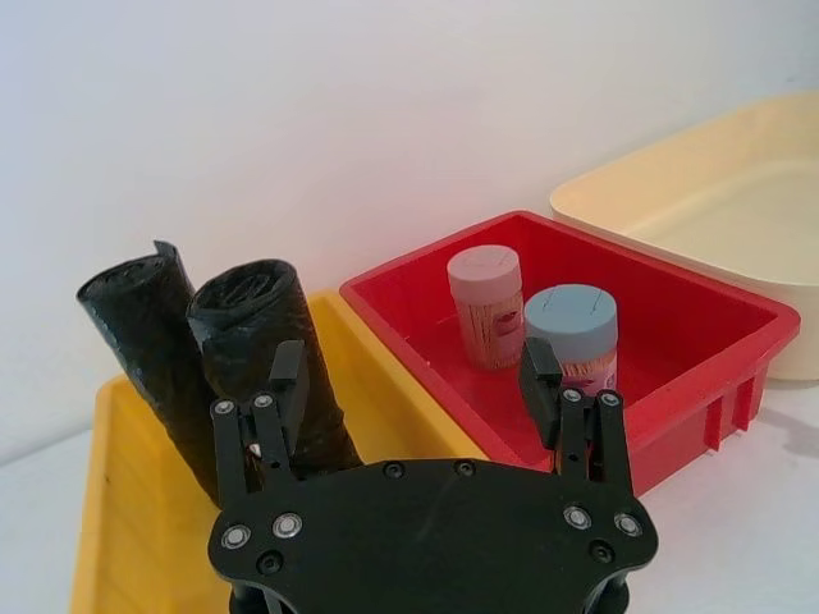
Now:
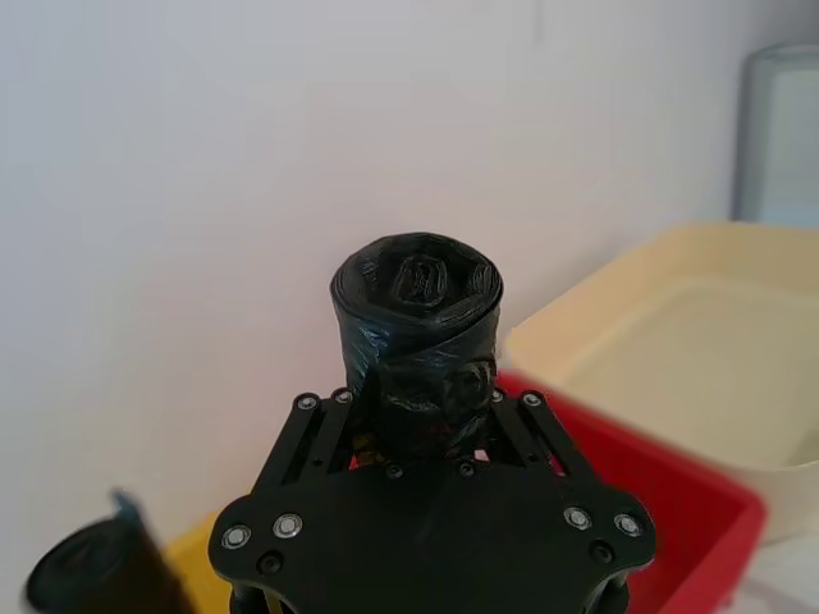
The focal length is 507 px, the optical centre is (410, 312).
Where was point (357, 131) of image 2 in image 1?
out of view
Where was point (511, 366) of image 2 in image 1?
[556, 211]
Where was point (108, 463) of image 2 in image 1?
hidden
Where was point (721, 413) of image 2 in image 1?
[784, 279]
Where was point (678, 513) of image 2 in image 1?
[707, 340]
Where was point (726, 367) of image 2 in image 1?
[803, 240]
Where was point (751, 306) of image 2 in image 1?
out of view
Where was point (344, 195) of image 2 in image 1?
[400, 26]
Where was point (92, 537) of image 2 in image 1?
[136, 263]
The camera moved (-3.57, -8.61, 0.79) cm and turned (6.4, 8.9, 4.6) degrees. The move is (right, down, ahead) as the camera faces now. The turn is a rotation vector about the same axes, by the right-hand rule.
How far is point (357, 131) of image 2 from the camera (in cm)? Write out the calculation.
Match in image 1: out of view, so can't triangulate
Depth by eye: about 41.2 cm
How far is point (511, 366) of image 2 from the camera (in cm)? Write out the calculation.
Match in image 1: (556, 211)
Lens distortion: small
Without the rotation = (556, 211) rotated by (-6.4, -8.9, -4.6) degrees = (466, 263)
Parallax in y = 263 - 366 = -103 px
Pixels from centre = 263 - 312 = -49 px
Depth = (focal length * move down - pixels from centre * move ahead) / parallax = (507 * (-8.61) - (-49) * 0.79) / (-103) = (-4365.27 - (-38.71)) / (-103) = -4326.56 / (-103) = 42.0 cm
